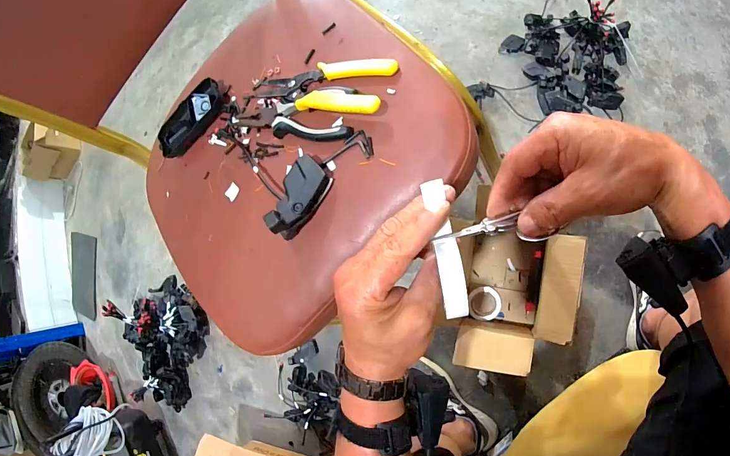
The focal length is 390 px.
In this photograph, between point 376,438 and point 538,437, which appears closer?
point 376,438

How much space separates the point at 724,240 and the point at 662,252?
0.052 meters

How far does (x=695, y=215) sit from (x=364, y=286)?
23.0 centimetres

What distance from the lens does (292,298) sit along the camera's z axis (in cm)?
39.7

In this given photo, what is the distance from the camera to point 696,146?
59.9 cm

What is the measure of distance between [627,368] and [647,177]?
39.8cm

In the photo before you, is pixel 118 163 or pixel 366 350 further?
pixel 118 163

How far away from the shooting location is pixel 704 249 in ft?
0.612

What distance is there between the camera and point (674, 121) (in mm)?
621

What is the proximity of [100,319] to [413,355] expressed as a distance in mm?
1597

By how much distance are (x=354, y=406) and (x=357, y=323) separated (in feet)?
0.278

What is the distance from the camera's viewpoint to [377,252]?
25.4cm

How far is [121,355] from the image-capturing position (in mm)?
1243

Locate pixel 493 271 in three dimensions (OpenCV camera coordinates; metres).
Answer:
(0.258, 0.086, 0.741)

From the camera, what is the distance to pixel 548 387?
0.694 meters

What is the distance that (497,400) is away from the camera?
2.373 feet

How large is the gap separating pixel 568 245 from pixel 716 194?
427mm

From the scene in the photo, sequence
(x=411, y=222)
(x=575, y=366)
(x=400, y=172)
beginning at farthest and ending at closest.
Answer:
(x=575, y=366) → (x=400, y=172) → (x=411, y=222)

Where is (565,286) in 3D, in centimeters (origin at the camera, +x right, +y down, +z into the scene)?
(33.3, 9.7, 57.7)

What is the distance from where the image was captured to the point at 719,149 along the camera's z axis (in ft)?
1.886

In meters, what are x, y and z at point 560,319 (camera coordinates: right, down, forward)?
(0.325, 0.154, 0.575)

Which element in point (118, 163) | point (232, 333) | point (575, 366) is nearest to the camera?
point (232, 333)

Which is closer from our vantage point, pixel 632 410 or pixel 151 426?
pixel 632 410
